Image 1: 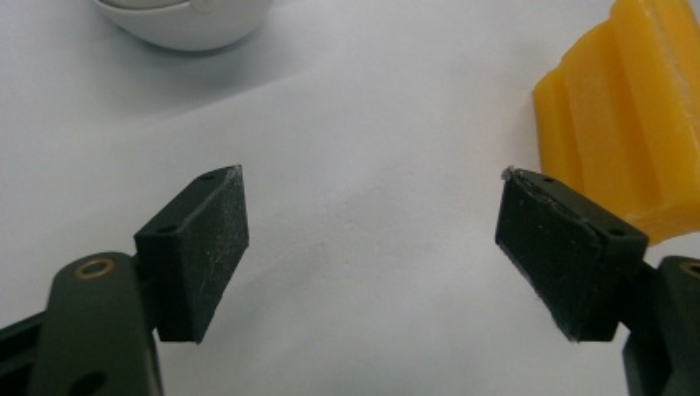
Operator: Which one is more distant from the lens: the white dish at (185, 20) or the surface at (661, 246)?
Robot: The surface at (661, 246).
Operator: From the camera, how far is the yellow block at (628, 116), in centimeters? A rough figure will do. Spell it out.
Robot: Fourteen centimetres.
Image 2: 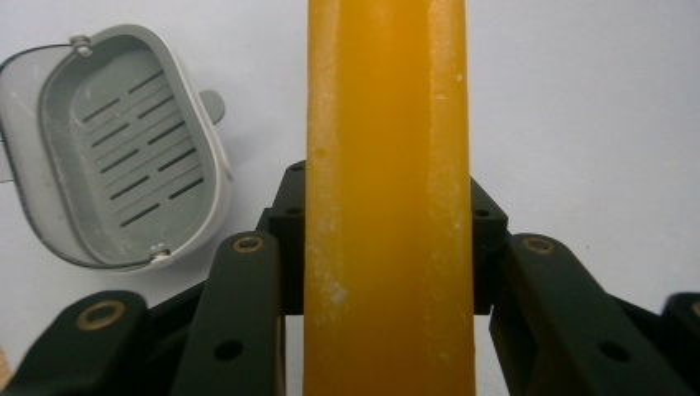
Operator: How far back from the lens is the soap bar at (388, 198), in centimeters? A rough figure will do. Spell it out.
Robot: Seven centimetres.
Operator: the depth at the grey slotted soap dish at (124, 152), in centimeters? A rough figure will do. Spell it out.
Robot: Nineteen centimetres.
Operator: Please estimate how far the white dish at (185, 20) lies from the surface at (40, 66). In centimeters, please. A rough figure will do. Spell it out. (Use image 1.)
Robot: Eight centimetres.
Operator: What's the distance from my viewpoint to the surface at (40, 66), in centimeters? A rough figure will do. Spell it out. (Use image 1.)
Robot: Sixteen centimetres.
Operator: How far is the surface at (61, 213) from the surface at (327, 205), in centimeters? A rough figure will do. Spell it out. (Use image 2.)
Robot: Seventeen centimetres.
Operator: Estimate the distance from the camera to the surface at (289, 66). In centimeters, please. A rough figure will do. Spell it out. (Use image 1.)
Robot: Nineteen centimetres.
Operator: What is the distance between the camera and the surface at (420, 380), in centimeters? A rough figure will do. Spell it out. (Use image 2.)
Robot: Seven centimetres.
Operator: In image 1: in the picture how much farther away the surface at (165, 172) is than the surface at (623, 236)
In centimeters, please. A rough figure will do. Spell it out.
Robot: Eight centimetres.
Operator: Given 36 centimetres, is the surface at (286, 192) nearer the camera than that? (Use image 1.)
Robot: Yes.
